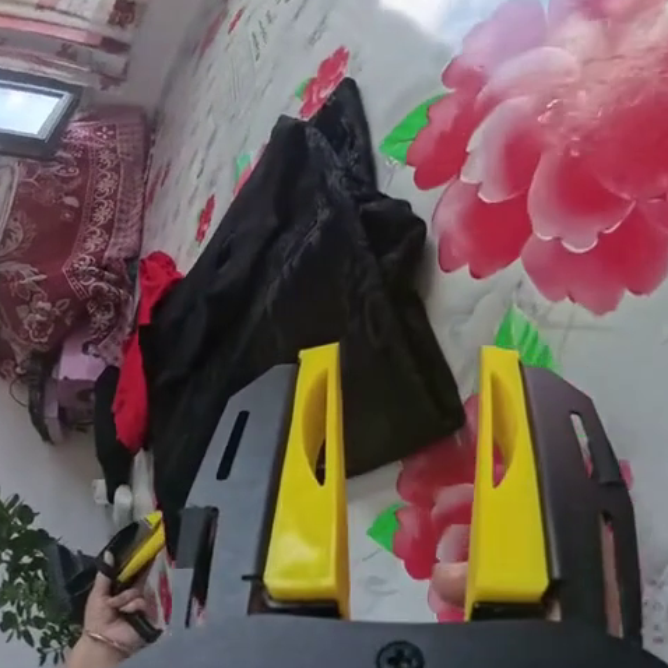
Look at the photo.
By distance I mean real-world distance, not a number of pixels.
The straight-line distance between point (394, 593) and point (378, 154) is 11 inches.
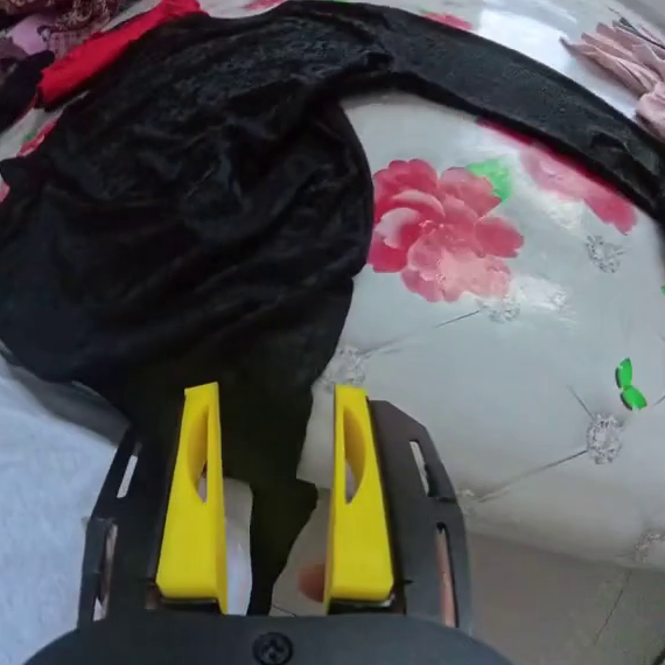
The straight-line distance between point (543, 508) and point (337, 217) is 10 inches.
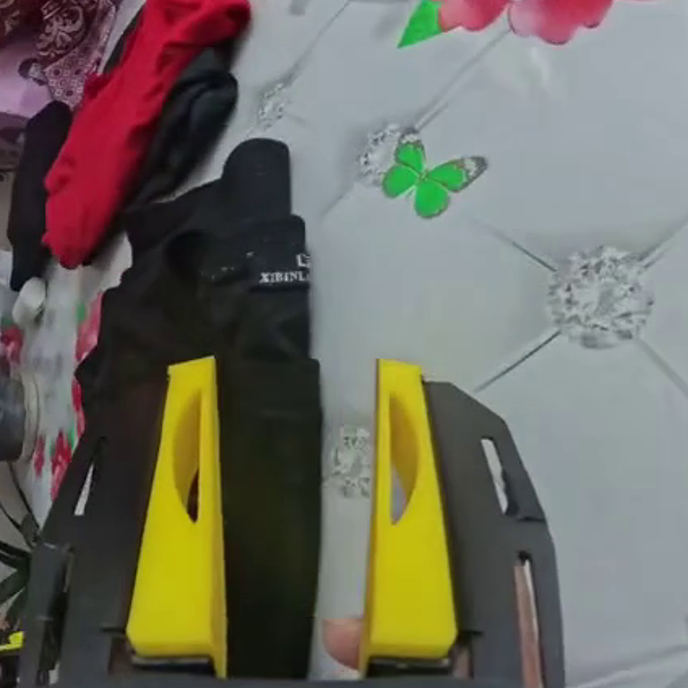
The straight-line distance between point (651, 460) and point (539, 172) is 4 inches.
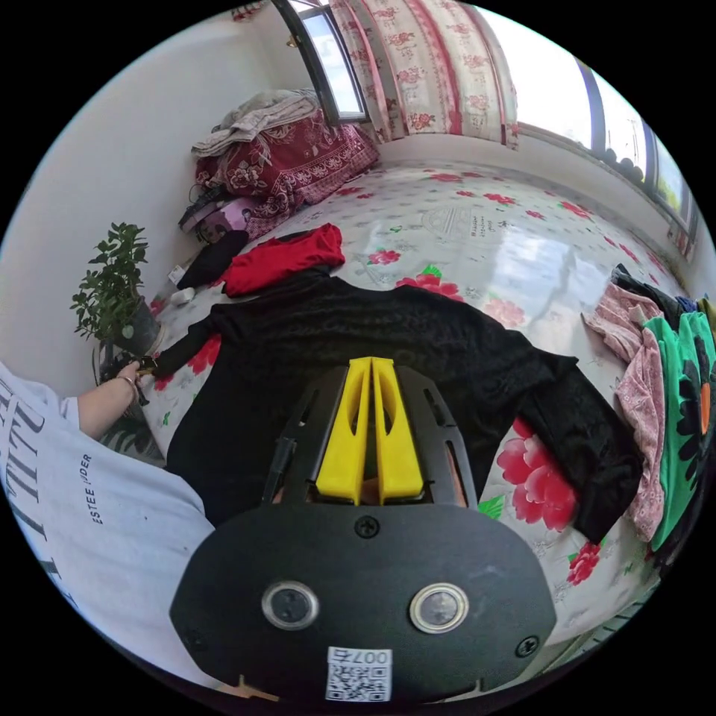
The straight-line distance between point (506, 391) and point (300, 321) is 15 inches.
